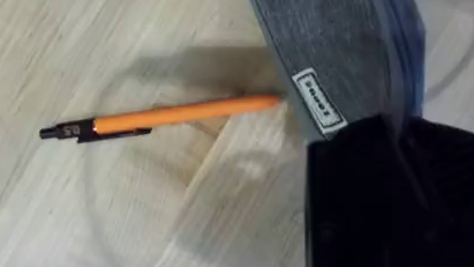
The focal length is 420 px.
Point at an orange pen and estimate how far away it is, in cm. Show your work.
Position in the image: (129, 124)
Opposite edges: (41, 137), (276, 103)
Size in the image = √((276 - 41)² + (137 - 103)²) = 237 px
Physical size ≈ 14.5 cm
Distance from the camera = focal length · physical size / size in the image = 420 · 14.5 / 237 = 25.7 cm
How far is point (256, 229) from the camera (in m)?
0.270
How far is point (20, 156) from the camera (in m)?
0.261
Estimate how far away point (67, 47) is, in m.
0.265
